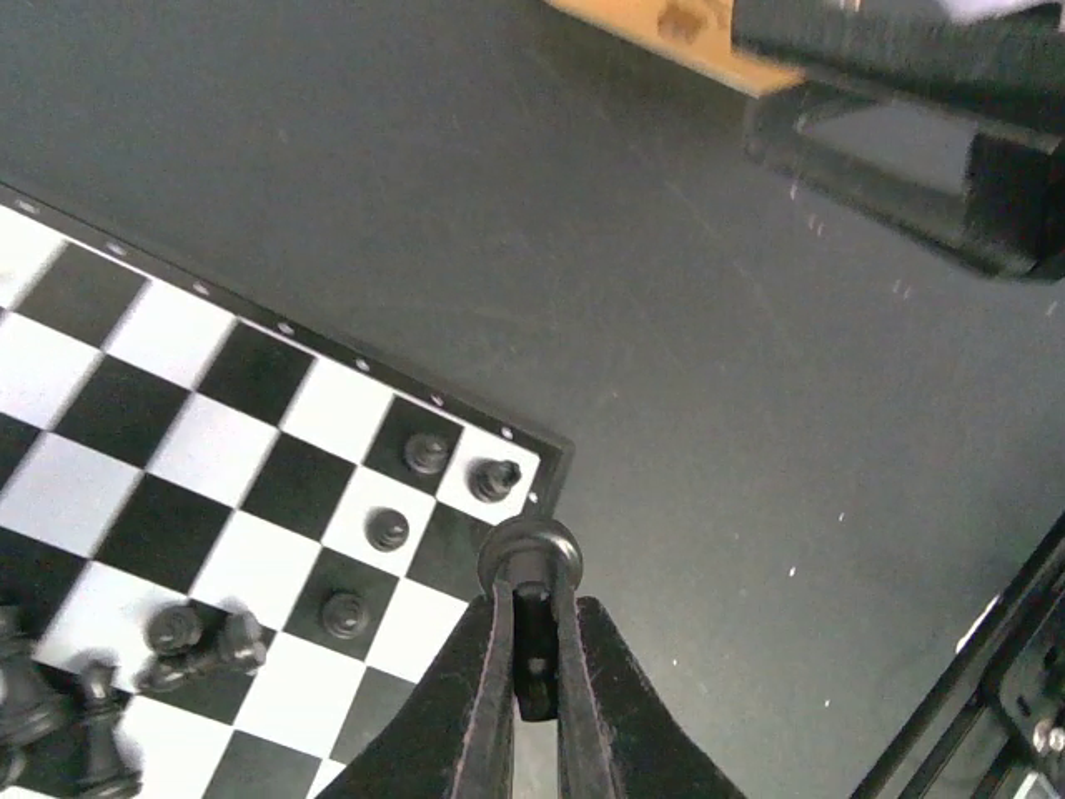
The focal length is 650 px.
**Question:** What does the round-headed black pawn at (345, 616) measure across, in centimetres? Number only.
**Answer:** 1.6

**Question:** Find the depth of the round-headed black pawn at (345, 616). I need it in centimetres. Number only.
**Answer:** 22.2

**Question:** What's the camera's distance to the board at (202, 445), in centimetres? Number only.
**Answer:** 22.7

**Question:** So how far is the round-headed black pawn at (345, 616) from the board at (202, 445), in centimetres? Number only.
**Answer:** 7.8

